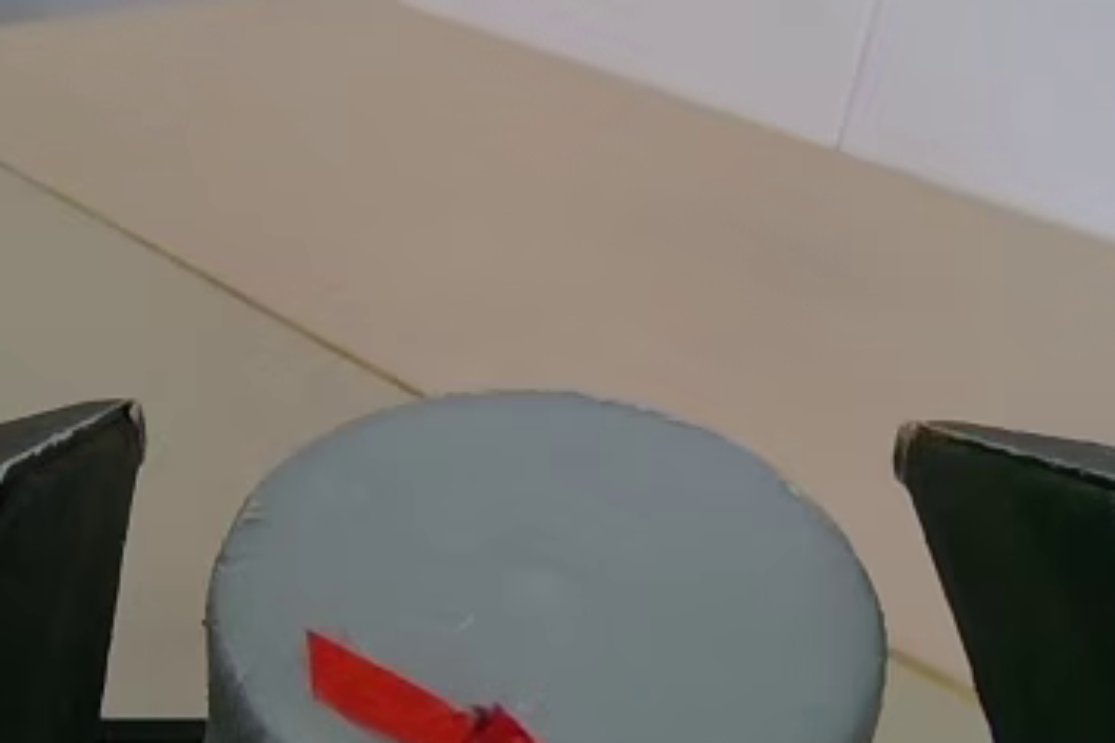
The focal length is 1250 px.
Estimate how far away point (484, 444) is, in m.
0.096
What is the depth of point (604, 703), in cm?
7.5
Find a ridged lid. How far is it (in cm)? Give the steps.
Position in the image: (544, 665)
Opposite edges: (210, 671), (882, 671)
Apparent span = 882 - 210 = 672 px
Physical span ≈ 4.3 cm
Distance = focal length * physical span / apparent span = 1250 * 4.3 / 672 = 8.0 cm
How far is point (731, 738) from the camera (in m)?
0.073
